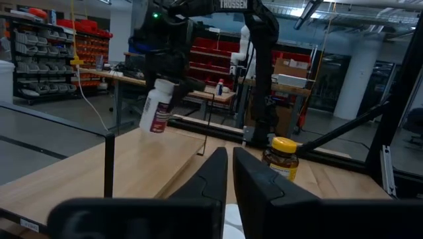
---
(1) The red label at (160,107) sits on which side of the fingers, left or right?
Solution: left
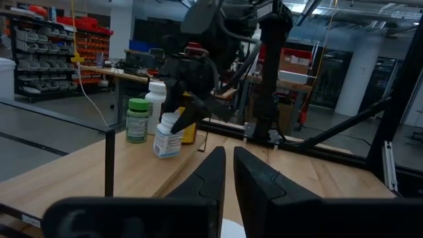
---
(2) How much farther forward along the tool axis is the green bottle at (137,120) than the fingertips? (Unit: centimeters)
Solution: ~34.7 cm
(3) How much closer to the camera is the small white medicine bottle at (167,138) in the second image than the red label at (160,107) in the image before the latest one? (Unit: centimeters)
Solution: 8.3 cm
